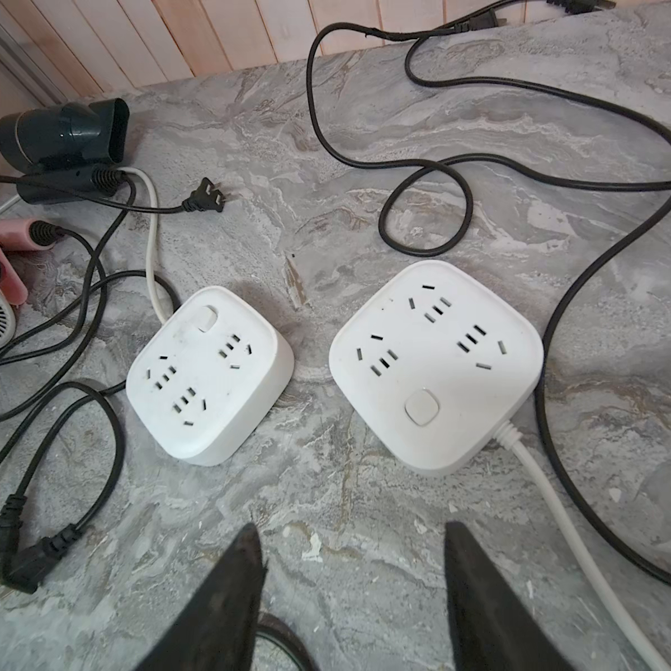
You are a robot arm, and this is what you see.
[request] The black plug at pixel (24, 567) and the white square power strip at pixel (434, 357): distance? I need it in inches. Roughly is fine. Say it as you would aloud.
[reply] eleven inches
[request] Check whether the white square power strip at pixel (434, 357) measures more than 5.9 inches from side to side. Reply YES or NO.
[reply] NO
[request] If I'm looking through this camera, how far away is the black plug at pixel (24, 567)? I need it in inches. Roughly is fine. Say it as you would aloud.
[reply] nine inches
